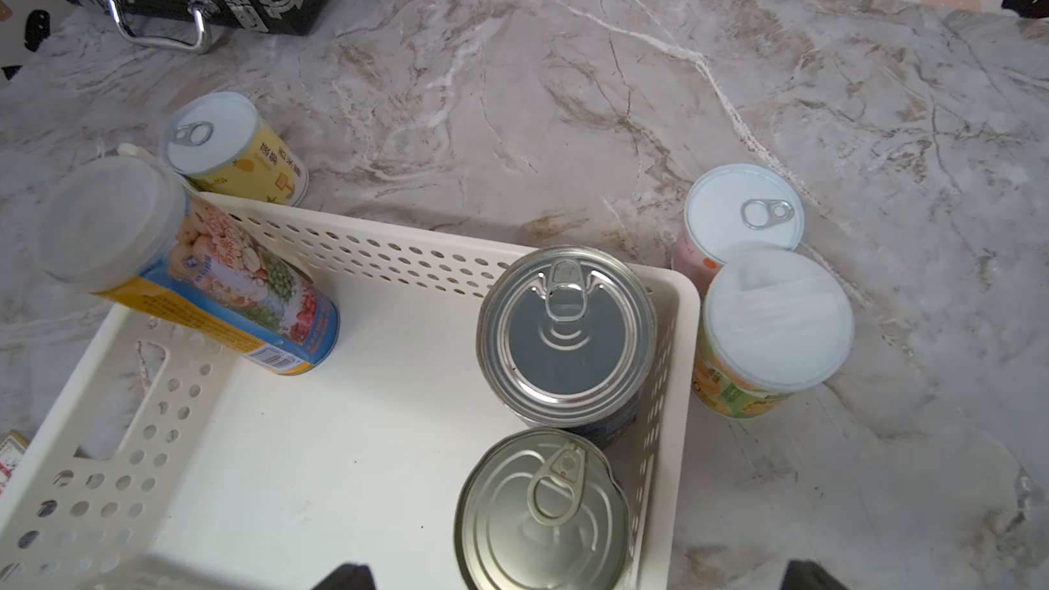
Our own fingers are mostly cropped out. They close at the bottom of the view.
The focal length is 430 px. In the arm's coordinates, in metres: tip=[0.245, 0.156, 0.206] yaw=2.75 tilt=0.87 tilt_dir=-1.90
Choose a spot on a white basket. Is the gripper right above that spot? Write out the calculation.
White basket: pixel (667, 422)
Spot straight below the gripper: (600, 564)
Offset right in the picture ≈ 0.033 m
Offset up in the picture ≈ 0.059 m
Picture right, in the arm's axes = (cos(yaw), sin(yaw)) = (cos(2.75), sin(2.75)) = (-0.924, 0.382)
Picture up, in the arm's axes = (-sin(yaw), cos(yaw)) = (-0.382, -0.924)
Move = offset right · picture right + offset up · picture up = 0.033 · (-0.924, 0.382) + 0.059 · (-0.382, -0.924) = (-0.053, -0.042) m
Target = tip + move = (0.245, 0.156) + (-0.053, -0.042) = (0.192, 0.114) m
Length of the move = √((-0.053)² + (-0.042)²) = 0.068 m
Lined up (within 0.02 m)? 0.068 ≥ 0.02, so no
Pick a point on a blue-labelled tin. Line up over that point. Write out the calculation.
Blue-labelled tin: pixel (566, 329)
Spot straight below the gripper: (600, 564)
Offset right in the picture ≈ -0.014 m
Offset up in the picture ≈ 0.095 m
Picture right, in the arm's axes = (cos(yaw), sin(yaw)) = (cos(2.75), sin(2.75)) = (-0.924, 0.382)
Picture up, in the arm's axes = (-sin(yaw), cos(yaw)) = (-0.382, -0.924)
Move = offset right · picture right + offset up · picture up = -0.014 · (-0.924, 0.382) + 0.095 · (-0.382, -0.924) = (-0.023, -0.093) m
Target = tip + move = (0.245, 0.156) + (-0.023, -0.093) = (0.222, 0.063) m
Length of the move = √((-0.023)² + (-0.093)²) = 0.096 m
Lined up before the move (within 0.02 m)? 0.096 ≥ 0.02, so no
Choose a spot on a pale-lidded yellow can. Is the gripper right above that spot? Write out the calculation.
Pale-lidded yellow can: pixel (192, 267)
Spot straight below the gripper: (600, 564)
Offset right in the picture ≈ -0.202 m
Offset up in the picture ≈ 0.124 m
Picture right, in the arm's axes = (cos(yaw), sin(yaw)) = (cos(2.75), sin(2.75)) = (-0.924, 0.382)
Picture up, in the arm's axes = (-sin(yaw), cos(yaw)) = (-0.382, -0.924)
Move = offset right · picture right + offset up · picture up = -0.202 · (-0.924, 0.382) + 0.124 · (-0.382, -0.924) = (0.139, -0.192) m
Target = tip + move = (0.245, 0.156) + (0.139, -0.192) = (0.384, -0.036) m
Length of the move = √(0.139² + (-0.192)²) = 0.237 m
Lined up (within 0.02 m)? 0.237 ≥ 0.02, so no
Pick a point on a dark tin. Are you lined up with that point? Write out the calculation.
Dark tin: pixel (539, 530)
Spot straight below the gripper: (600, 564)
Offset right in the picture ≈ -0.026 m
Offset up in the picture ≈ 0.012 m
Picture right, in the arm's axes = (cos(yaw), sin(yaw)) = (cos(2.75), sin(2.75)) = (-0.924, 0.382)
Picture up, in the arm's axes = (-sin(yaw), cos(yaw)) = (-0.382, -0.924)
Move = offset right · picture right + offset up · picture up = -0.026 · (-0.924, 0.382) + 0.012 · (-0.382, -0.924) = (0.019, -0.021) m
Target = tip + move = (0.245, 0.156) + (0.019, -0.021) = (0.264, 0.135) m
Length of the move = √(0.019² + (-0.021)²) = 0.028 m
Lined up (within 0.02 m)? 0.028 ≥ 0.02, so no
